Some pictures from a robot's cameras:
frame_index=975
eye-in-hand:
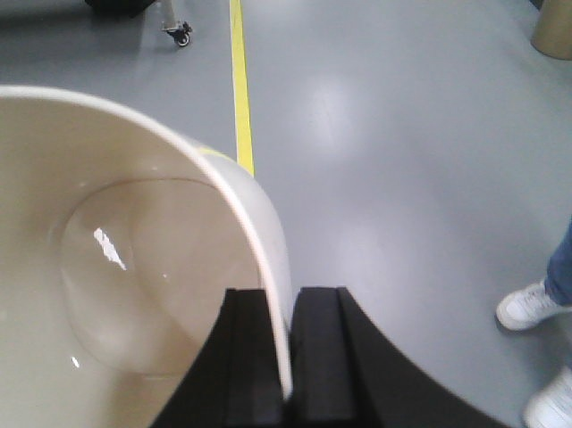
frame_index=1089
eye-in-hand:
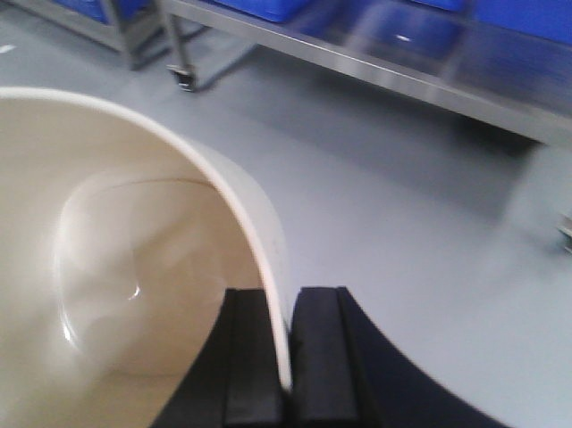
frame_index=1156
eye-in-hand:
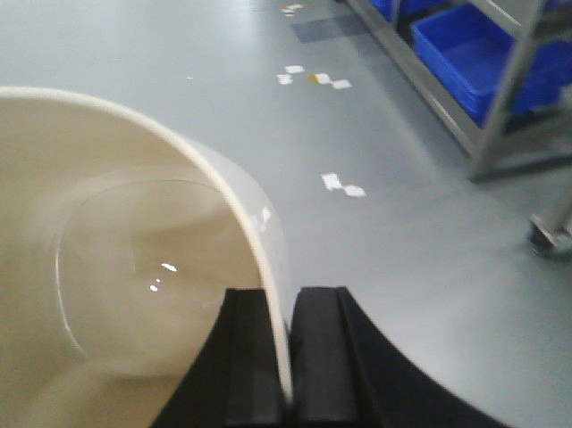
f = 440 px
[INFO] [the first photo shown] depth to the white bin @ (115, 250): 0.6 ft
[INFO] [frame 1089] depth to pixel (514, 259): 3.8 ft
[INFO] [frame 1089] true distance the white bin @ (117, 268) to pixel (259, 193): 0.3 ft
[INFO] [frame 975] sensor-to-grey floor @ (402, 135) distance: 5.1 ft
